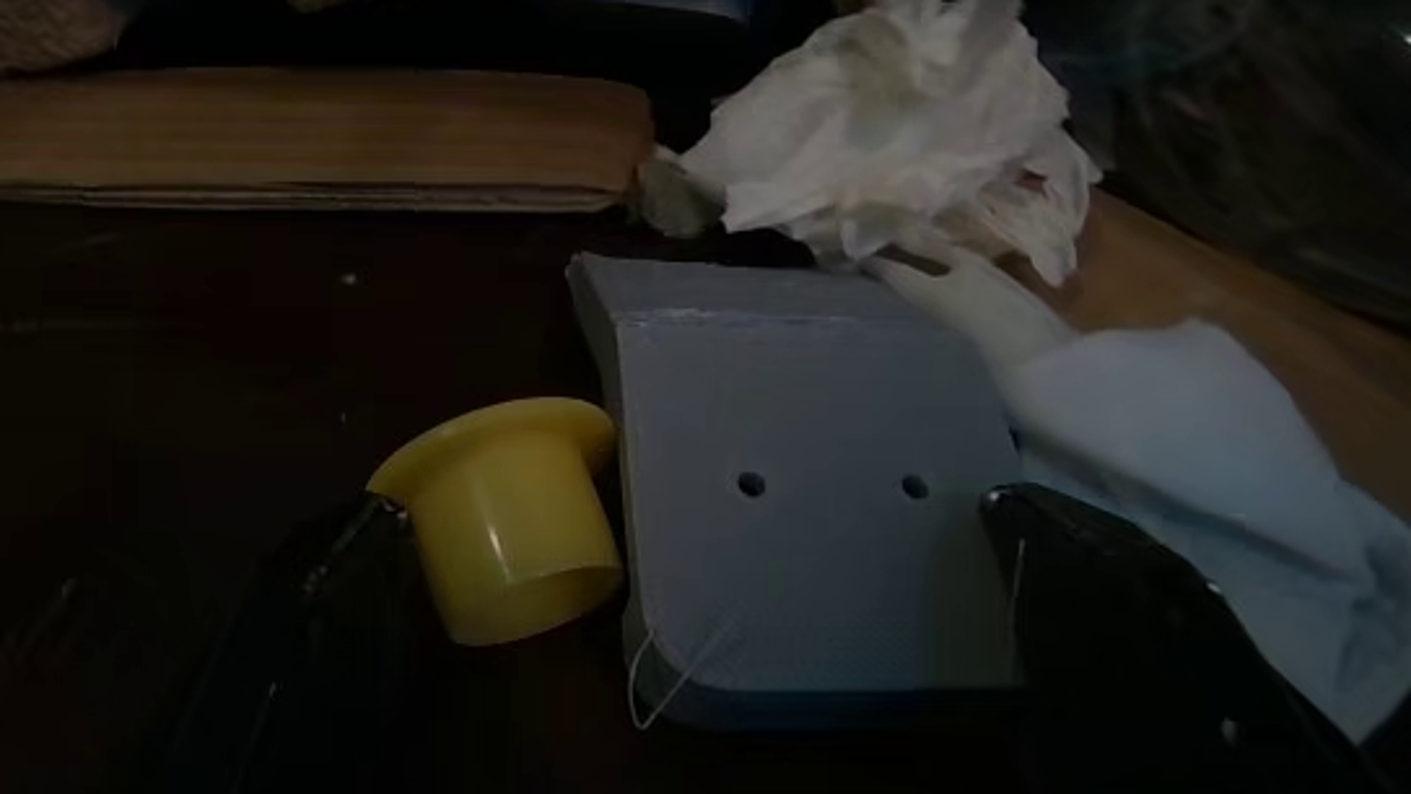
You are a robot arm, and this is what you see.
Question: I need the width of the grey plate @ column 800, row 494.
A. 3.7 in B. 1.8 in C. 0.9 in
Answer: B

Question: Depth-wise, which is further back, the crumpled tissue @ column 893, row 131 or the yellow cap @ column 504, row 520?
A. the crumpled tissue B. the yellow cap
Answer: A

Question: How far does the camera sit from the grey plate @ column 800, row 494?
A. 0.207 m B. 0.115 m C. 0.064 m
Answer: B

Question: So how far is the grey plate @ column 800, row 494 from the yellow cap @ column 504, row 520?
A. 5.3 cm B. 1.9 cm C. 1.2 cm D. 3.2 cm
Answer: D

